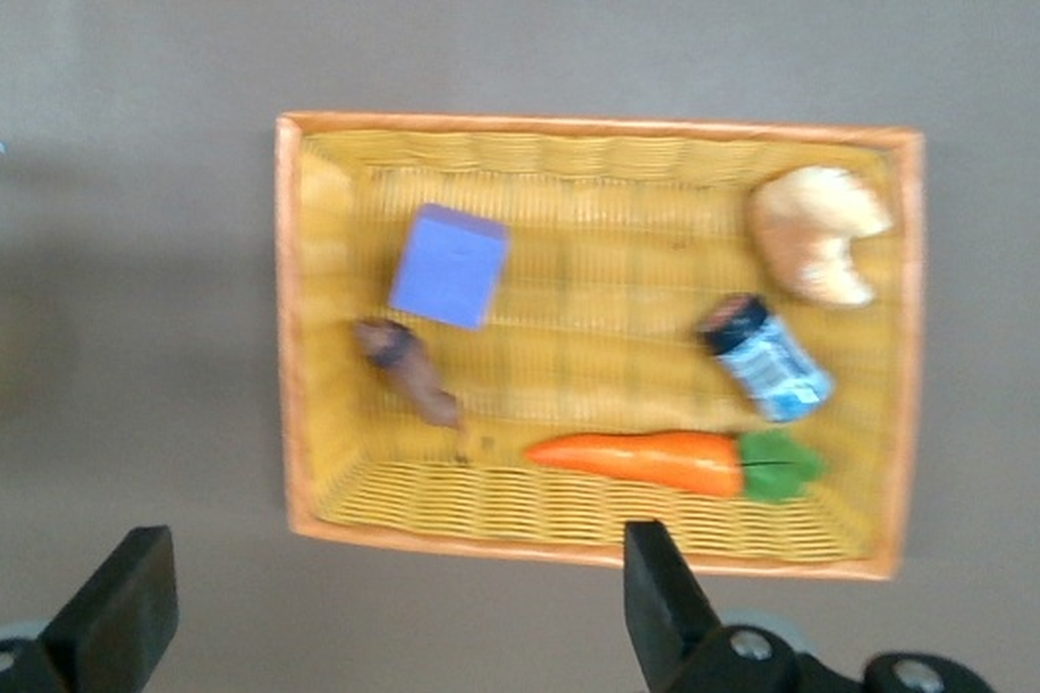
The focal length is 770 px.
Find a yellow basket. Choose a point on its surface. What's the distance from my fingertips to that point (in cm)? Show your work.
Where the fingertips would meet: pixel (402, 534), depth: about 16.4 cm
Yellow basket: pixel (620, 212), depth: about 52.8 cm
Forward = object depth - fingertip depth = 52.8 - 16.4 = 36.4 cm
Right of the fingertips: about 12.7 cm
Down from the fingertips: about -9.0 cm
Total distance = sqrt(forward^2 + right^2 + down^2) = sqrt(36.4^2 + 12.7^2 + (-9.0)^2) = 39.6 cm
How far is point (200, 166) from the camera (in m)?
0.558
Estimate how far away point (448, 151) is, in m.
0.499
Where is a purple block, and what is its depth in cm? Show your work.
Pixel: (454, 251)
Opposite edges: (434, 318), (466, 214)
Apparent size = sqrt((466 - 434)^2 + (318 - 214)^2) = 109 px
Actual size: about 7.1 cm
Depth = focal length * actual size / apparent size = 770 * 7.1 / 109 = 50.2 cm
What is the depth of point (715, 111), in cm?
51.9
